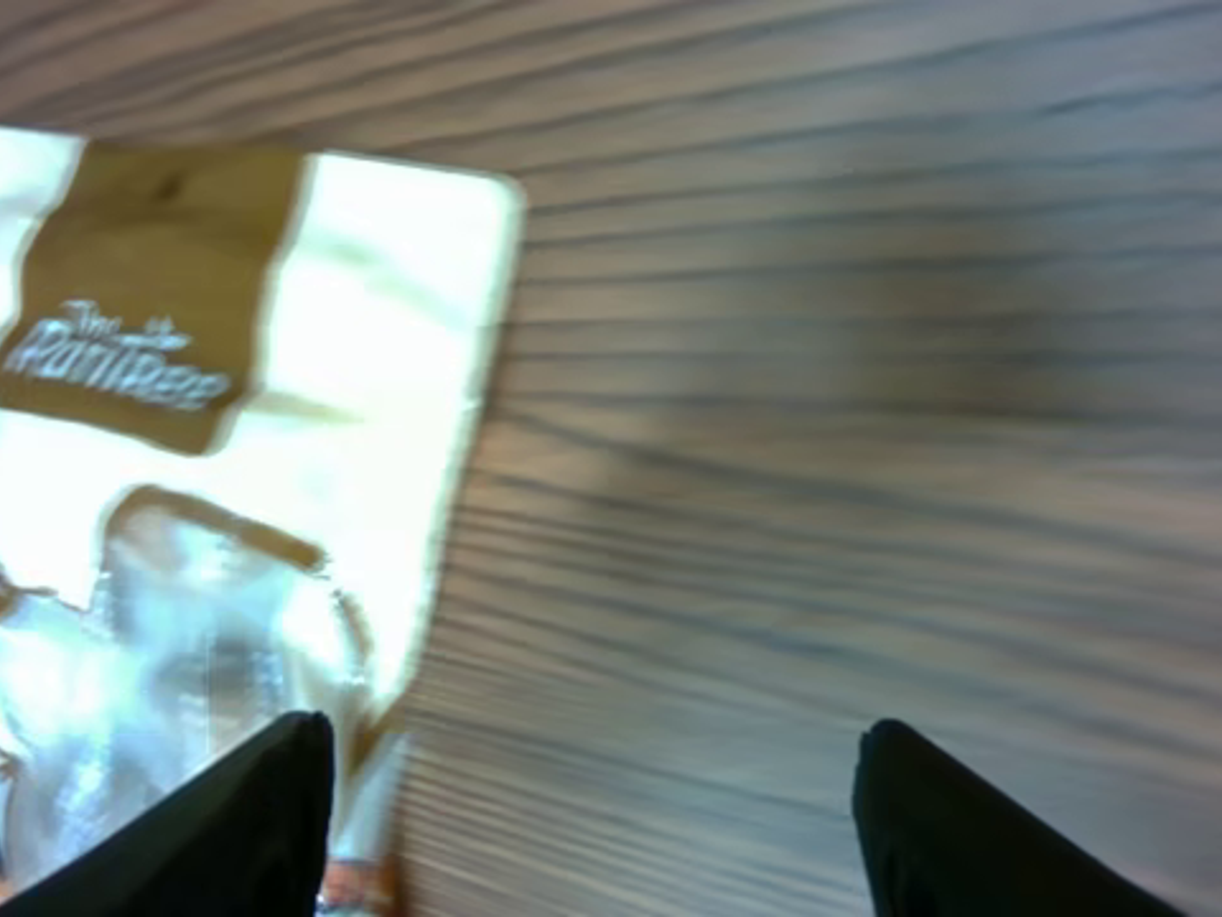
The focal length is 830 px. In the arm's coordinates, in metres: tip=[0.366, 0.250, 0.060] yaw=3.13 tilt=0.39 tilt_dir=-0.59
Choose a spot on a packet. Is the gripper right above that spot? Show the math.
Packet: pixel (210, 309)
Spot straight below the gripper: (720, 567)
Gap right in the picture: about -0.103 m
Gap up in the picture: about 0.047 m
Picture right, in the arm's axes = (cos(yaw), sin(yaw)) = (cos(3.13), sin(3.13)) = (-1.000, 0.012)
Picture up, in the arm's axes = (-sin(yaw), cos(yaw)) = (-0.012, -1.000)
Move = gap right * picture right + gap up * picture up = -0.103 * (-1.000, 0.012) + 0.047 * (-0.012, -1.000) = (0.102, -0.048) m
New position = tip + move = (0.366, 0.250) + (0.102, -0.048) = (0.468, 0.202) m
Distance to move = sqrt(0.102^2 + (-0.048)^2) = 0.113 m
Lined up (within 0.02 m)? 0.113 >= 0.02, so no
